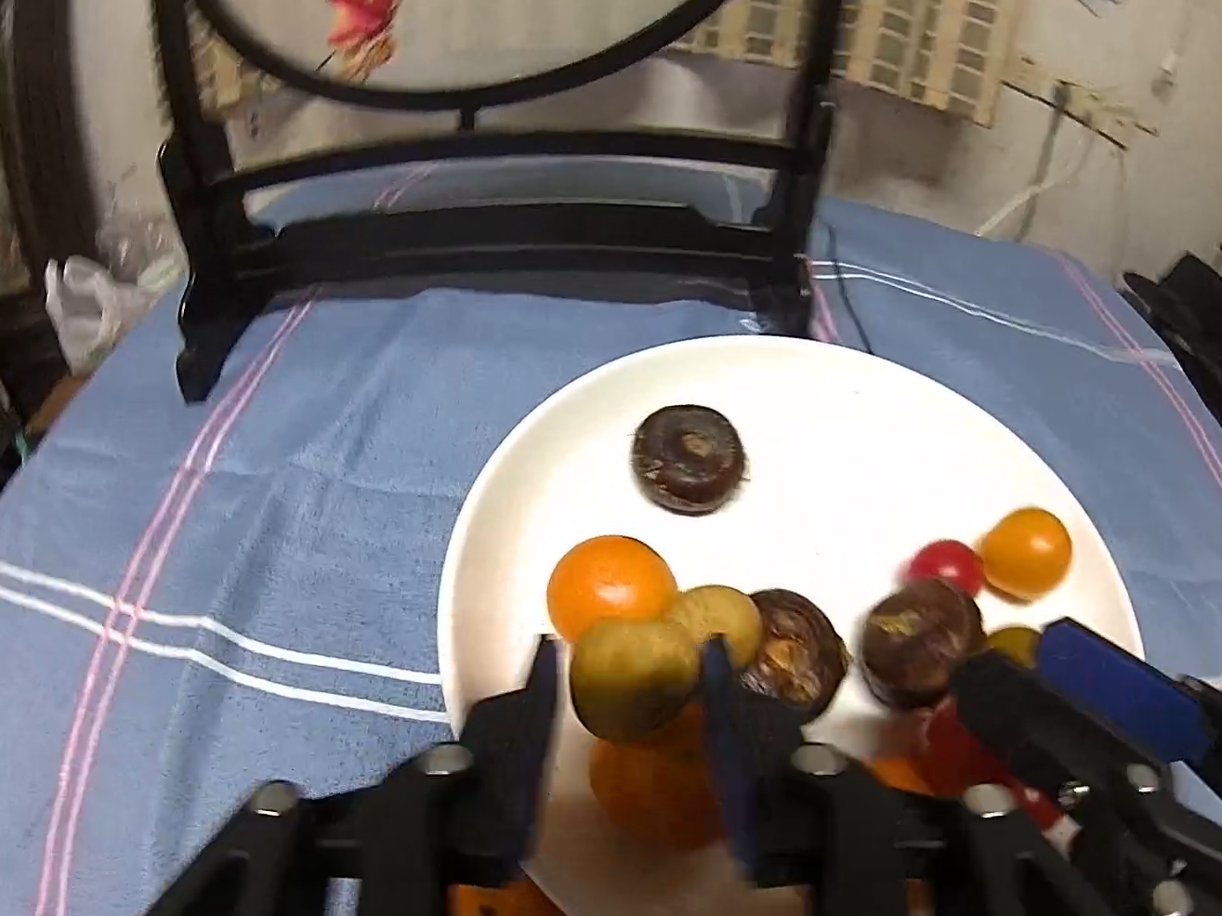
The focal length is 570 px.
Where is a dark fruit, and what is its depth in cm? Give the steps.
Position in the image: (686, 448)
Edge pixels: (631, 460), (744, 460)
Apparent span = 744 - 631 = 113 px
Real span ≈ 4.2 cm
Depth = focal length * real span / apparent span = 570 * 4.2 / 113 = 21.2 cm
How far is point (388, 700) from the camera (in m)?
0.17
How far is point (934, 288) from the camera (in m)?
0.37
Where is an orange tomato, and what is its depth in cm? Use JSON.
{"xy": [1027, 552], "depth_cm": 17.8}
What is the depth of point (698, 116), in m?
0.78
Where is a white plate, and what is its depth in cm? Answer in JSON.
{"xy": [872, 460], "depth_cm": 23.6}
